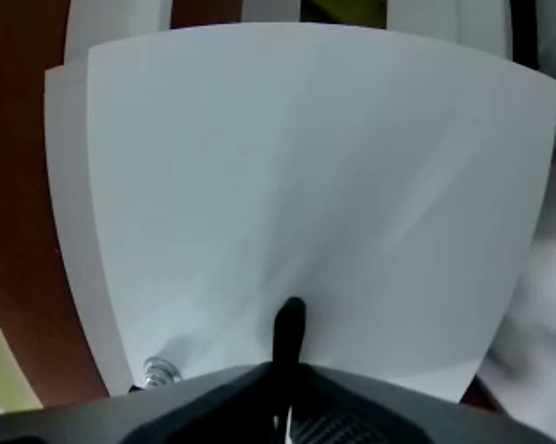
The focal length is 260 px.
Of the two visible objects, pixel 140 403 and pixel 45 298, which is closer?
pixel 140 403

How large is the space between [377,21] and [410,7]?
3.13 inches

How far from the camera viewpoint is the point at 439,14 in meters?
0.403

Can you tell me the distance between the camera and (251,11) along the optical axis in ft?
1.498

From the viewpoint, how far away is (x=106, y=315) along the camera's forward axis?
15.6cm

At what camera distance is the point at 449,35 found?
41.1cm

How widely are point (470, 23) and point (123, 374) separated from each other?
2.818 ft

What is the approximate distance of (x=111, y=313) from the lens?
0.508ft

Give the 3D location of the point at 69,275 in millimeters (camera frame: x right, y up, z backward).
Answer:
(-147, -36, -155)

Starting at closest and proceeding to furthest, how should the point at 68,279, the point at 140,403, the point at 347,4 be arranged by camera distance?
the point at 140,403 → the point at 68,279 → the point at 347,4

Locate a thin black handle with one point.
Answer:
(287, 329)

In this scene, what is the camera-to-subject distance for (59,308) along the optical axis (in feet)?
0.488

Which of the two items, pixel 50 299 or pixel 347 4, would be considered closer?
pixel 50 299

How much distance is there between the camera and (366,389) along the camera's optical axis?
2.94 inches

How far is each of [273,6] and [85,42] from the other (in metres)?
0.471

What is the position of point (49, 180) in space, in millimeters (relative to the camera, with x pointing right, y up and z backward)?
(-146, 29, -137)

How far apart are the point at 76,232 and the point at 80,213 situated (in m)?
0.014

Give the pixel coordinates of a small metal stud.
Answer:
(157,368)

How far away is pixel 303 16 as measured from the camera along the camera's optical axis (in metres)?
0.505
